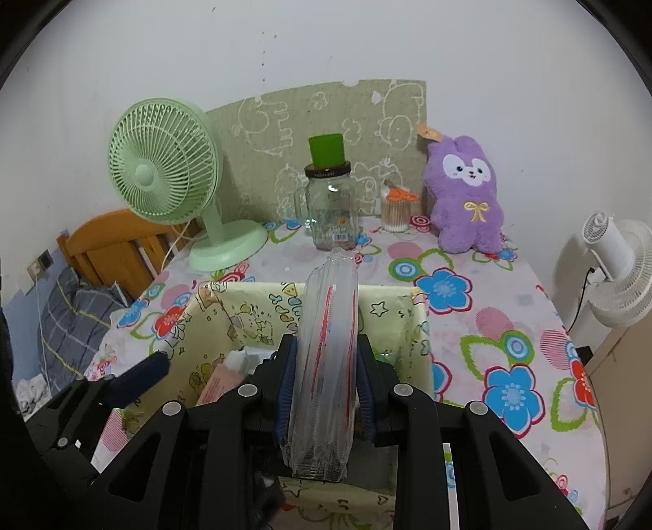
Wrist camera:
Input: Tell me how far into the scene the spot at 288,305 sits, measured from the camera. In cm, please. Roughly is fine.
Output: 21 centimetres
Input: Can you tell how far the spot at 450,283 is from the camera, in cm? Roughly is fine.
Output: 32 centimetres
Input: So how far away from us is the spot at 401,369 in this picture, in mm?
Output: 176 millimetres
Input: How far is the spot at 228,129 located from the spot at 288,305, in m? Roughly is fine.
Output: 0.44 metres
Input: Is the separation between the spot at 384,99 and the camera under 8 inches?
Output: no
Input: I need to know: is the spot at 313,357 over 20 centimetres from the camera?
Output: no
